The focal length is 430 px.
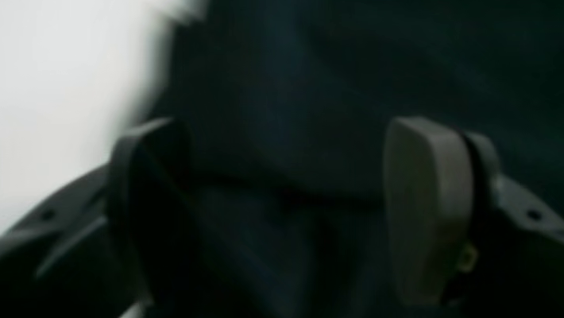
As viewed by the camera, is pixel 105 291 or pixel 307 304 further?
pixel 307 304

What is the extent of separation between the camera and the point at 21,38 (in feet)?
0.753

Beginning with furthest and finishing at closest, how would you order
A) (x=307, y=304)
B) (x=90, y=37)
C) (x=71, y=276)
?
(x=90, y=37)
(x=307, y=304)
(x=71, y=276)

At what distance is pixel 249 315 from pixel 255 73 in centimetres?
10.6

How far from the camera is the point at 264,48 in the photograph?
204 mm

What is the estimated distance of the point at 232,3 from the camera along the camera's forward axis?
214mm

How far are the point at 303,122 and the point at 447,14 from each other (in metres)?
0.084

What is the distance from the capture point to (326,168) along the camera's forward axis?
185 mm

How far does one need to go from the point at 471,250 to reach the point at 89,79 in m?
0.197

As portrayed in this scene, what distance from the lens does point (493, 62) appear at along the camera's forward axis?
189 mm

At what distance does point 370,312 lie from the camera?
6.56 inches

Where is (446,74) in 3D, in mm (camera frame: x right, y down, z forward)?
(74, -37, 191)

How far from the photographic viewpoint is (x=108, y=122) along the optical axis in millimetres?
209

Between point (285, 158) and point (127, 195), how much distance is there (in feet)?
0.354

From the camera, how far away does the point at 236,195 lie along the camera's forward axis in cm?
18.6

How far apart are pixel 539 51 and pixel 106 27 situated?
20.6cm

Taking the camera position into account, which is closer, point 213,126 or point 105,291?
point 105,291

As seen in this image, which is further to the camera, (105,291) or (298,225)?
(298,225)

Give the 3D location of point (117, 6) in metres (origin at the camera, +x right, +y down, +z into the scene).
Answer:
(-0.083, -0.077, 0.226)

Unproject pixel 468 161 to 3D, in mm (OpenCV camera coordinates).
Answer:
(36, 1, 81)

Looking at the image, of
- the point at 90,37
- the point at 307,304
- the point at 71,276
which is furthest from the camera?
the point at 90,37

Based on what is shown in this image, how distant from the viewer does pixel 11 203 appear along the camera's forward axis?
20.5 centimetres

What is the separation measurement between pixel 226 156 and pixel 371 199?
64 mm
